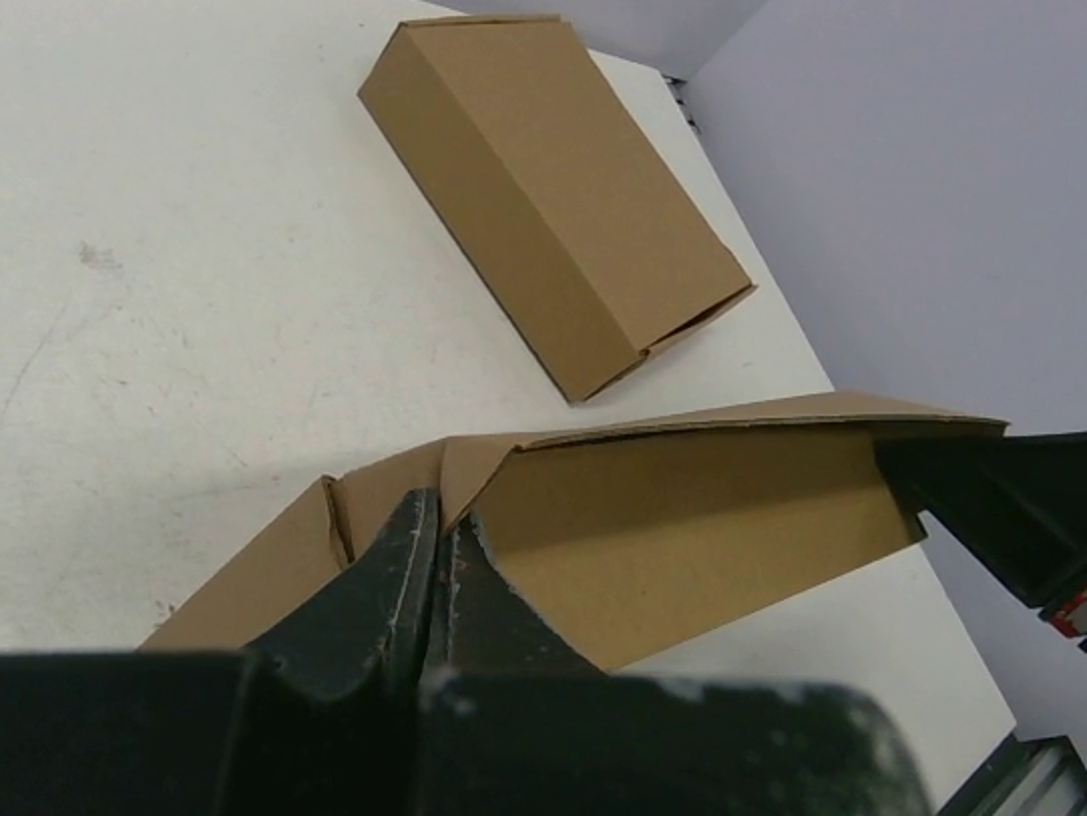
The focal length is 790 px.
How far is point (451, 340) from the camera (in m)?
0.480
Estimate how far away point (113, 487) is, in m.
0.331
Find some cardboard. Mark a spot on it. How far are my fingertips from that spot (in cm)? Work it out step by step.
Where the fingertips would meet: pixel (439, 516), depth ≈ 14.9 cm
Cardboard: pixel (499, 113), depth ≈ 49.9 cm
Forward = object depth − fingertip depth = 49.9 − 14.9 = 35.0 cm
Right of the fingertips ≈ 2.6 cm
Down from the fingertips ≈ -21.4 cm
Total distance = √(forward² + right² + down²) = √(35.0² + 2.6² + (-21.4)²) = 41.1 cm
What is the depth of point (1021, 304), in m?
0.664
